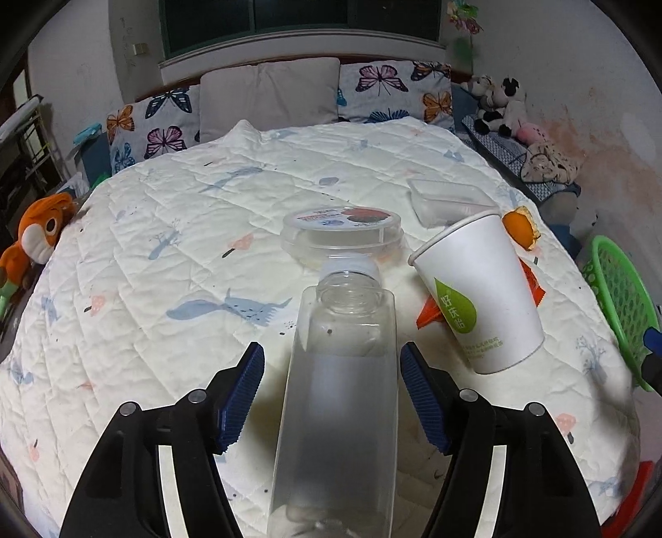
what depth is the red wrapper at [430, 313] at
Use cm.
17 centimeters

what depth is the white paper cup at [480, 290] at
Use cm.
12 centimeters

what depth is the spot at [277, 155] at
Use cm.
33 centimeters

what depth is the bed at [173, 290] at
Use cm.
19 centimeters

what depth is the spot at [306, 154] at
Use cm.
33 centimeters

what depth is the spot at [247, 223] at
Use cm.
24 centimeters

